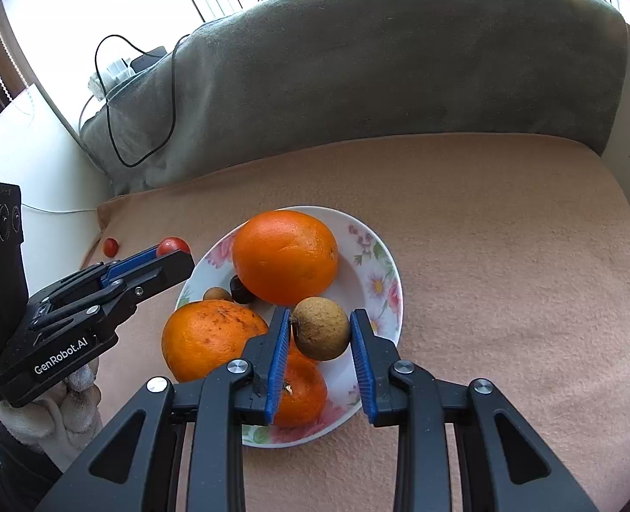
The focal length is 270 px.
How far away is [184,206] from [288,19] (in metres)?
0.283

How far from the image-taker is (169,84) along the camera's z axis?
0.764 ft

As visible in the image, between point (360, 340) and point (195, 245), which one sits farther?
point (195, 245)

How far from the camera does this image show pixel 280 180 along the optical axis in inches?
11.43

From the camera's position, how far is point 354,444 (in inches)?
5.10

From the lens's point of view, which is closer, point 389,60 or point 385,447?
point 385,447

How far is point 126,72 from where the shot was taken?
26.0 cm

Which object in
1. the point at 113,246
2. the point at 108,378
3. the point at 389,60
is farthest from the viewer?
the point at 113,246

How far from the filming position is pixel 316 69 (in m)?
0.199

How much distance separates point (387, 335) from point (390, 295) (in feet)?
0.080

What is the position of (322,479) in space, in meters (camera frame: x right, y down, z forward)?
(0.004, 0.136, 0.121)

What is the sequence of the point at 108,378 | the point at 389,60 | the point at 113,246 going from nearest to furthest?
the point at 389,60 < the point at 108,378 < the point at 113,246

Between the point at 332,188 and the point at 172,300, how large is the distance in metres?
0.205

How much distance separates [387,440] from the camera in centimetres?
12.5

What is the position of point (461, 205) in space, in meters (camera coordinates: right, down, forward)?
(0.120, -0.041, 0.193)

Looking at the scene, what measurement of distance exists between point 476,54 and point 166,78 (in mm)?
325

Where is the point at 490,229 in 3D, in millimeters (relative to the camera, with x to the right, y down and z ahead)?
(135, -19, 174)

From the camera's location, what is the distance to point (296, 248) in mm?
155

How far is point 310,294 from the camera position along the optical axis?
167 millimetres

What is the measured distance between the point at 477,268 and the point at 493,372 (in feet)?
0.242

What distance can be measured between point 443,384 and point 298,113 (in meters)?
0.257

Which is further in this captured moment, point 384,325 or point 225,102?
point 225,102

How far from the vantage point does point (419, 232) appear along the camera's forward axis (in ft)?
0.645
